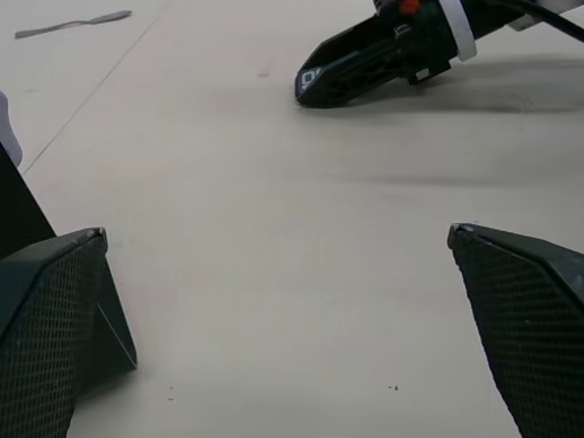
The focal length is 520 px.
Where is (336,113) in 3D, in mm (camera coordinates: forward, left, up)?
(353, -30, 72)

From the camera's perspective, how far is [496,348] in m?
0.09

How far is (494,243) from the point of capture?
90mm

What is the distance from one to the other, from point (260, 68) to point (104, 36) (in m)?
0.20

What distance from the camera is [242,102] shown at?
14.96 inches

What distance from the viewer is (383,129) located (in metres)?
0.33

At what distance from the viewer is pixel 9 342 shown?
0.197 ft

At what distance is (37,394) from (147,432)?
159mm

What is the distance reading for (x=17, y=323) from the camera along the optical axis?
6.2 centimetres

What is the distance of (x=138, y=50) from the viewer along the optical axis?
18.63 inches

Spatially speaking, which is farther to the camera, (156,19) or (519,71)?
(156,19)

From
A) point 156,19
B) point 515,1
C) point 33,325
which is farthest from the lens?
point 156,19

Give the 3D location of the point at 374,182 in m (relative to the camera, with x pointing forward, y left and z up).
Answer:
(0.300, -0.046, 0.021)

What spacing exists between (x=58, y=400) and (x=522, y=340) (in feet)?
0.23

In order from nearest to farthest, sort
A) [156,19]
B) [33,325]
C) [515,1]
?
[33,325] → [515,1] → [156,19]

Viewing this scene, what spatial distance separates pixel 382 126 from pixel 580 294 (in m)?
0.27

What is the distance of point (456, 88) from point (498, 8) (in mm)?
56

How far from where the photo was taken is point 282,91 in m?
0.38

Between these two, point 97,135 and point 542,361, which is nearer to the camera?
point 542,361

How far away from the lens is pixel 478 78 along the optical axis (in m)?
0.36

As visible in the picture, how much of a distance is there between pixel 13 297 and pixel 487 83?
13.77 inches

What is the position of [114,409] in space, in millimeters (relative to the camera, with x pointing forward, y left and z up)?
(219, 77, -83)
